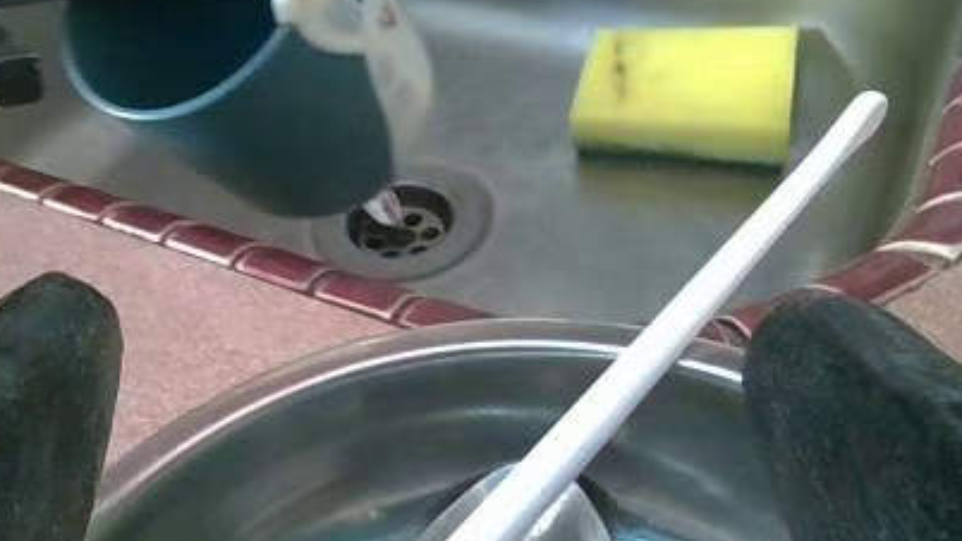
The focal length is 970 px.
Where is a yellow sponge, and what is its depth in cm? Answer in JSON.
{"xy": [692, 92], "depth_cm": 42.9}
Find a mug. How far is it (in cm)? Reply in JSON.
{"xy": [266, 56], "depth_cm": 22.8}
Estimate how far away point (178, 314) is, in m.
0.197
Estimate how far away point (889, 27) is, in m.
0.385
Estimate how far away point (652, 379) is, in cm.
13.0
